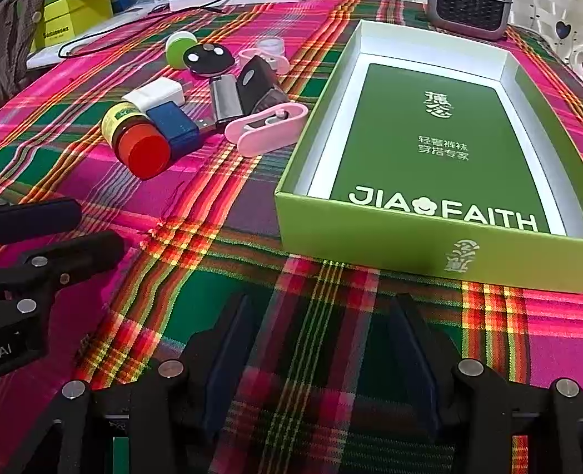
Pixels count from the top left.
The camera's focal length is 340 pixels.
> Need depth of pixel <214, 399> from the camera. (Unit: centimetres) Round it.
7
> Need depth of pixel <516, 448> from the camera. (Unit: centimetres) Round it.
9
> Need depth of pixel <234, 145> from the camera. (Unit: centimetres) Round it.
20
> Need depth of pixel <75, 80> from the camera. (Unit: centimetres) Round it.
32
